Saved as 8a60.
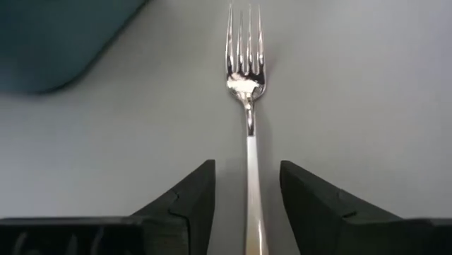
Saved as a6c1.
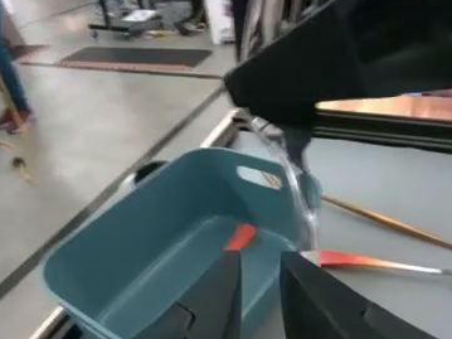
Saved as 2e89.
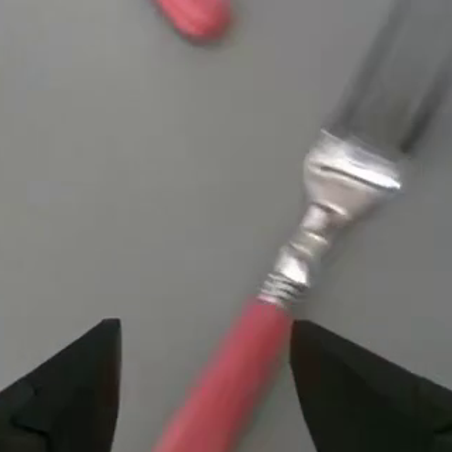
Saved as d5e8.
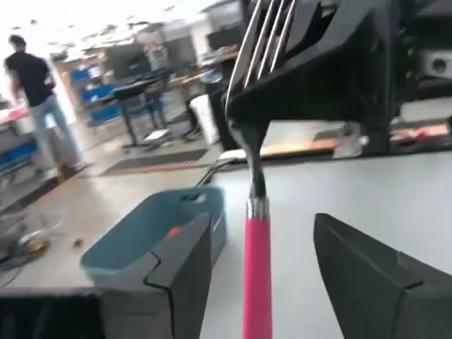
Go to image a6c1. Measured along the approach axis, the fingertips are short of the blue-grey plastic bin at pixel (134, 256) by 8.7in.
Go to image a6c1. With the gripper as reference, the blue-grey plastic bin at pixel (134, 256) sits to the left.
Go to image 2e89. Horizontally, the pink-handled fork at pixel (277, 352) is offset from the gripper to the right.
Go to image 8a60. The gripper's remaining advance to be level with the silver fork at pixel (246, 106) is 1.2in.
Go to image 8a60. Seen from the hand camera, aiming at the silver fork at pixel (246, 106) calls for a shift up.
